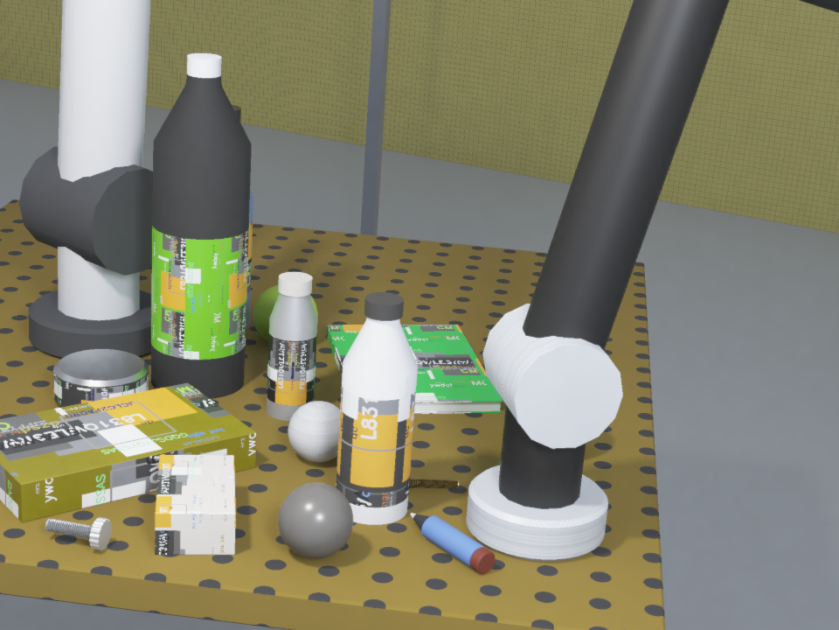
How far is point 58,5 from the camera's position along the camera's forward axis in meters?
5.499

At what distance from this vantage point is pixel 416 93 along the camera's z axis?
497.4 centimetres

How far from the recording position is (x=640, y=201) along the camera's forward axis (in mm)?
1122

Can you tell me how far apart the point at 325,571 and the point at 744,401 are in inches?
87.13

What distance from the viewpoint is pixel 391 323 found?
118.7cm

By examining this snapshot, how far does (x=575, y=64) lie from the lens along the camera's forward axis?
185.44 inches

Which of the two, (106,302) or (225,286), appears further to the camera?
(106,302)

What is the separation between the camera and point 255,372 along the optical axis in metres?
1.507

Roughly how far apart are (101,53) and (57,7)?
14.041ft

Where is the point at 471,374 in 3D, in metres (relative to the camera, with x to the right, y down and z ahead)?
(0.051, 0.058, 1.508)

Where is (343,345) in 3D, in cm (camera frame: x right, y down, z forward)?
(-7.7, 3.0, 155.8)

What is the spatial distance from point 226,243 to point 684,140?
3.404 metres

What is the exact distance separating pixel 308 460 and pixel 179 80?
13.801ft

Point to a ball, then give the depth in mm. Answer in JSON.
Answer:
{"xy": [315, 431], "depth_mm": 1296}

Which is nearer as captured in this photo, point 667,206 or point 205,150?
point 205,150

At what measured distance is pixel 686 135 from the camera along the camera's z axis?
4.619 metres

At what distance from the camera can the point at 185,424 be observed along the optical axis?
129.9 cm
